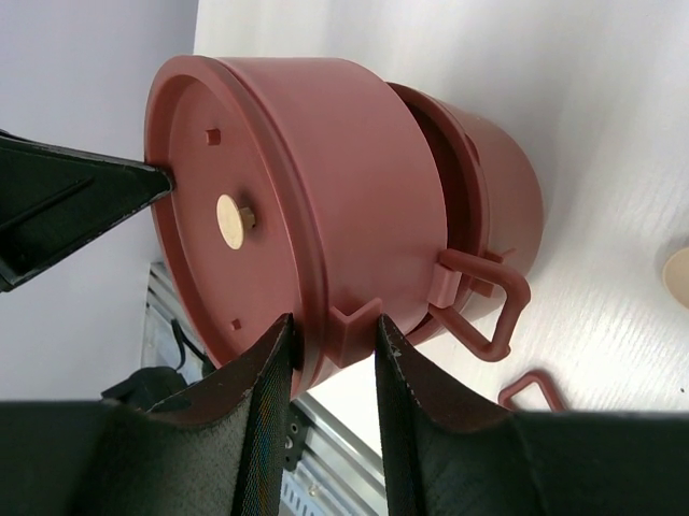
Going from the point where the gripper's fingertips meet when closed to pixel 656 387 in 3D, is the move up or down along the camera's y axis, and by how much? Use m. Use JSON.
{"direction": "down", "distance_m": 0.047}

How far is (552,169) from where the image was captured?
9.79 inches

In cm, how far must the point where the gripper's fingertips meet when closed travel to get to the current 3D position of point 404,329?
3.2

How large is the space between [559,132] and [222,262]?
20.3 cm

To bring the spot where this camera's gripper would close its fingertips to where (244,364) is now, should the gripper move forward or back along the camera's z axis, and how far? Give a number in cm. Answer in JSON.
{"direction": "back", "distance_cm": 5.4}

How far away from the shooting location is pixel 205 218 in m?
0.200

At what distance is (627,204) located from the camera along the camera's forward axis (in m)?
0.224

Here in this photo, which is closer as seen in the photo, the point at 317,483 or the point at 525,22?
the point at 525,22

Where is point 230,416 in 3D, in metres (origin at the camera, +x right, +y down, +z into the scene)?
(-0.017, 0.024, 0.064)

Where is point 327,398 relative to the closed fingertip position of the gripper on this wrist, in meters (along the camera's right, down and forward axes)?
(-0.012, 0.112, 0.259)

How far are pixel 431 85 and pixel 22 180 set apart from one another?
25.2 centimetres

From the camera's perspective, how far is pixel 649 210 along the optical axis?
0.217 m

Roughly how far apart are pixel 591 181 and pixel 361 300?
17.6cm

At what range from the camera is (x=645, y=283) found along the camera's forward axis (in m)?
0.221

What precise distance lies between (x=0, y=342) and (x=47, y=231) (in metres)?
0.527

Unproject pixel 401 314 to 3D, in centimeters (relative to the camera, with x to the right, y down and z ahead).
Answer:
(2.1, 1.9, 15.5)

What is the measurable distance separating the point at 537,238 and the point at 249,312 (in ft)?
0.569

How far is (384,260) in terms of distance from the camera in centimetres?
14.0

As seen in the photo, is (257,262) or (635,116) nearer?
(257,262)

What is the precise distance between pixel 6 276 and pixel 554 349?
287mm

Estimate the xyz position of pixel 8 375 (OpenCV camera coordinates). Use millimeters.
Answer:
(-481, 163, 597)

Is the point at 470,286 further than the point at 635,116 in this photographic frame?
No

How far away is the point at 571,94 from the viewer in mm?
238

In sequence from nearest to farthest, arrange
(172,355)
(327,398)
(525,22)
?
(525,22) < (327,398) < (172,355)

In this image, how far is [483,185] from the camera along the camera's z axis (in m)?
0.178

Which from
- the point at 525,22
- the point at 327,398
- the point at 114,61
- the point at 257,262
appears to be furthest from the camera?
the point at 114,61

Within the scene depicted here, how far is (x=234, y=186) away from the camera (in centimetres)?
16.6
